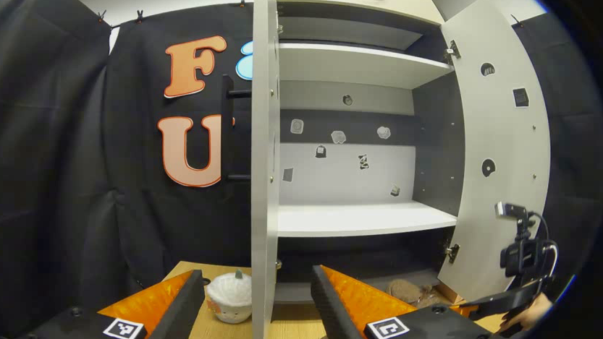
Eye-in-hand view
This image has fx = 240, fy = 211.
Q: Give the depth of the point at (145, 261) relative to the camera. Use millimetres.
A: 844 millimetres
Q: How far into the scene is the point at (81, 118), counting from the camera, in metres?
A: 0.638 metres
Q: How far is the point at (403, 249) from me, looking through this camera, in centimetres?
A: 69.2 centimetres
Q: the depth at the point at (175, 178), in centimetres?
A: 88.8 centimetres
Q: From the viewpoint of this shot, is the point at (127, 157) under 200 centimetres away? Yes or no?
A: yes
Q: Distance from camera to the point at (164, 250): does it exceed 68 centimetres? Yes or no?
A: yes
